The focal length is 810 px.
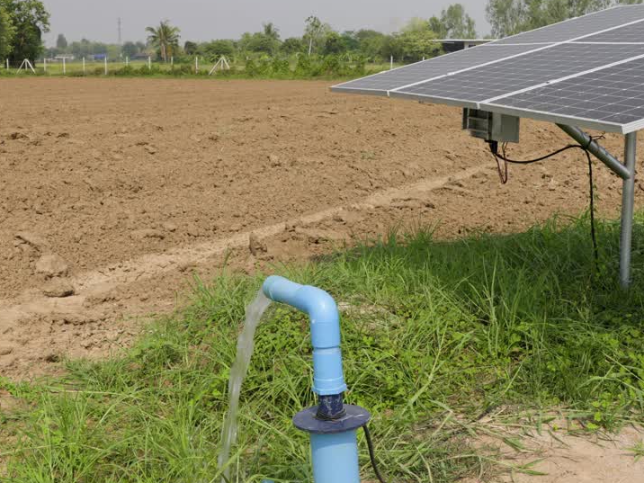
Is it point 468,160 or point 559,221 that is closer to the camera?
point 559,221

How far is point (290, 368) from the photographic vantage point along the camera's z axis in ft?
15.1

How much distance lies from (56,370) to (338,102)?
14.9 m

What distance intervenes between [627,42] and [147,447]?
463 centimetres

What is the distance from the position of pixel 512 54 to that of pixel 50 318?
14.0 feet

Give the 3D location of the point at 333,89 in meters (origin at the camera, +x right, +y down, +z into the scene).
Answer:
(0.09, -1.17, 6.23)

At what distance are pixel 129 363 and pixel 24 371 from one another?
0.73 m

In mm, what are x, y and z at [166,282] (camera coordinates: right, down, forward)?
(-1289, 342, 6803)

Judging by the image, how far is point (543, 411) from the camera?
4.46m

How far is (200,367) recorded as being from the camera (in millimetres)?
4853

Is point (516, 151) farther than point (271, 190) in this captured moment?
Yes

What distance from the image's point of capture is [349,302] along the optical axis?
17.9ft

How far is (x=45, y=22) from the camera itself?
74367 mm

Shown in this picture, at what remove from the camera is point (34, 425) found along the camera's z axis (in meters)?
4.34

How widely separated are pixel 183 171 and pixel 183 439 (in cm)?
717

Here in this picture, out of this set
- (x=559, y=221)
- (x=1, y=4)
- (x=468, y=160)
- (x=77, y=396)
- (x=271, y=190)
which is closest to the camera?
(x=77, y=396)

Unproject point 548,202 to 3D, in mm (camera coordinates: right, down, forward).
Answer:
(2572, -441, 9217)

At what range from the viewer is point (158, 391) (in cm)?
462

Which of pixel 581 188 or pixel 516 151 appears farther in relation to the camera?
pixel 516 151

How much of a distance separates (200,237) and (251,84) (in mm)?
23287

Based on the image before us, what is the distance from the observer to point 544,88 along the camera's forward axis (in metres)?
5.08

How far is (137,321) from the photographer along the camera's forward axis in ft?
19.5

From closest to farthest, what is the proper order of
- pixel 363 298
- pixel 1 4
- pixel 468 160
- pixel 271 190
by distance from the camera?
pixel 363 298, pixel 271 190, pixel 468 160, pixel 1 4
